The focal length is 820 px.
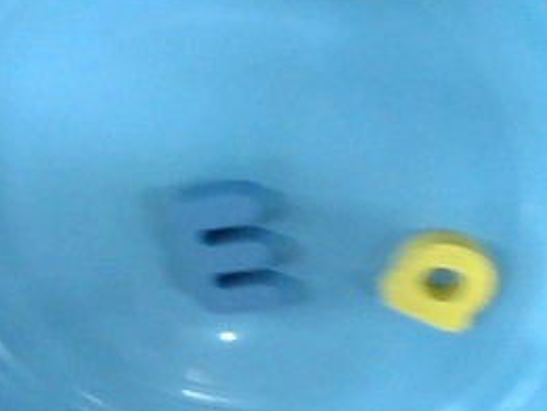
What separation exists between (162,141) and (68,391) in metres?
0.088

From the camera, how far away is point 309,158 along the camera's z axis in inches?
8.17

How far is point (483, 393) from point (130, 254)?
10.2 cm

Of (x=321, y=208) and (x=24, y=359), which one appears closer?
(x=321, y=208)

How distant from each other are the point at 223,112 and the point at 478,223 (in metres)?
0.070

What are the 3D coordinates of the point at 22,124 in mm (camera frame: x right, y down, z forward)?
(-66, -21, 207)

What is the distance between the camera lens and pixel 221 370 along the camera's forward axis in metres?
0.241

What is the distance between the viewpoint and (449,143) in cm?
20.2

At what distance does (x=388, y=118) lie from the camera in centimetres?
20.1

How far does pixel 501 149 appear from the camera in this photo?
0.199 meters

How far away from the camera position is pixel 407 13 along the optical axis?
0.184 m

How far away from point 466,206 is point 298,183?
0.138 feet

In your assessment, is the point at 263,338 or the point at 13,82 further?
the point at 263,338

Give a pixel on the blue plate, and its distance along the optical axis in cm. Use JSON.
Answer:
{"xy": [139, 32], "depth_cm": 19.4}

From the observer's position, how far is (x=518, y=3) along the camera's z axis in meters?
0.170

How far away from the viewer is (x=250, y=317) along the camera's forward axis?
0.761ft

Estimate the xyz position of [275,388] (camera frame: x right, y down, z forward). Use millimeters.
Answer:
(0, 53, 242)
